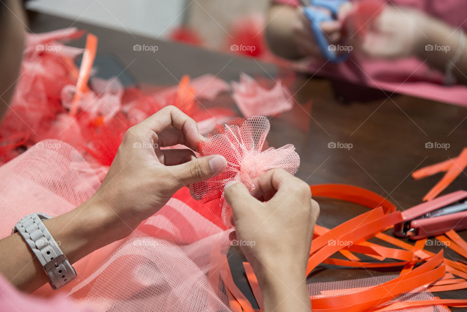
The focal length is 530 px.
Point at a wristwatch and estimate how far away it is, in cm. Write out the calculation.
Position in the image: (45, 249)
Edges: (25, 216), (67, 282)
Apparent size = sqrt((67 - 25)^2 + (282 - 216)^2) = 78 px
Actual size: about 6.1 cm
Depth = focal length * actual size / apparent size = 530 * 6.1 / 78 = 41.4 cm
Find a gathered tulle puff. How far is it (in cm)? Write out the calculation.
Position in the image: (242, 160)
Edges: (198, 197), (270, 126)
Apparent size = sqrt((270 - 198)^2 + (197 - 126)^2) = 101 px
Actual size: about 8.6 cm
Depth = focal length * actual size / apparent size = 530 * 8.6 / 101 = 45.1 cm
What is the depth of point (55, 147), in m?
0.491
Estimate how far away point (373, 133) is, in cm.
64.5
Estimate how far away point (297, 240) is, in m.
0.387
